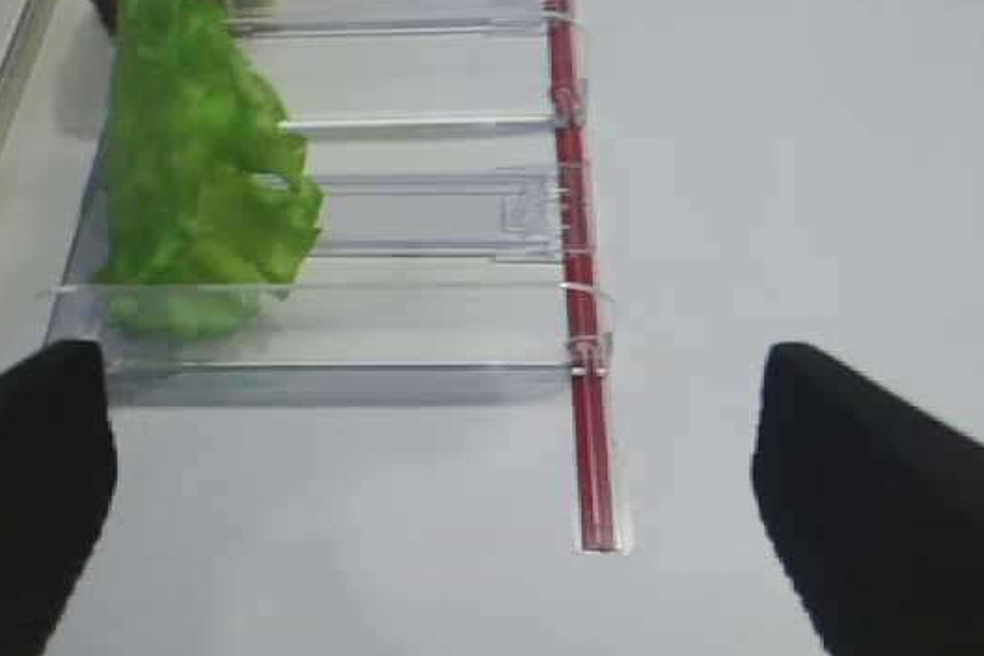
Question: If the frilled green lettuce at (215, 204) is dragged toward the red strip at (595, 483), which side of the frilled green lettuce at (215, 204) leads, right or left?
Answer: right

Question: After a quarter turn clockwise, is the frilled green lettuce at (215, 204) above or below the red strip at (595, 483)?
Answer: above

